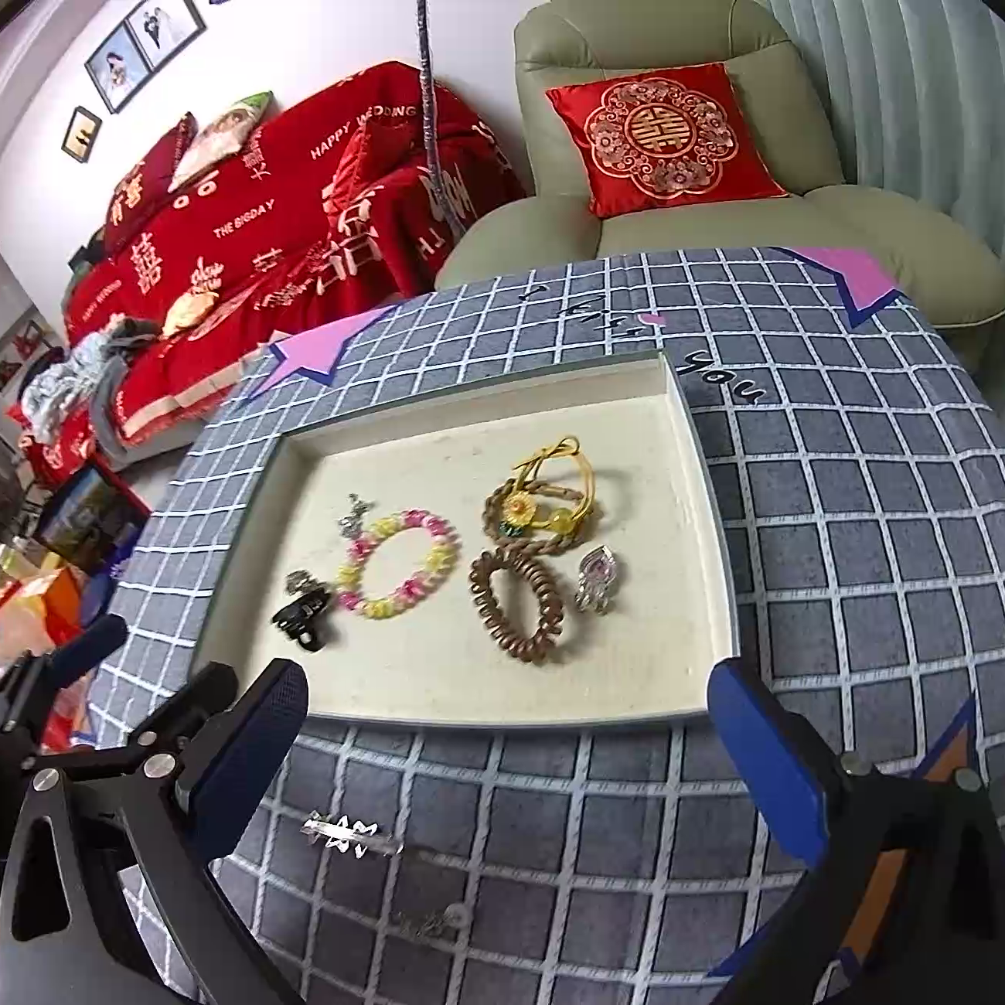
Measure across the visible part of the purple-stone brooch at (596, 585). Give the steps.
Physical size ≈ 3.3 cm
Opposite edges: (593, 612), (602, 545)
Size in pixels = √((602 − 593)² + (612 − 545)²) = 68 px
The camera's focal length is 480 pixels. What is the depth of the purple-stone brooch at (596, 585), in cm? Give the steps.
Distance from the camera = focal length × physical size / size in pixels = 480 × 3.3 / 68 = 23.3 cm
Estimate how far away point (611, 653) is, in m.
0.204
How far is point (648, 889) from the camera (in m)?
0.142
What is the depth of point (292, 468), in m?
0.349
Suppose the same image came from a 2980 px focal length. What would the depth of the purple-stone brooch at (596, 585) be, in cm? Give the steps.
Distance from the camera = focal length × physical size / size in pixels = 2980 × 3.3 / 68 = 144.6 cm
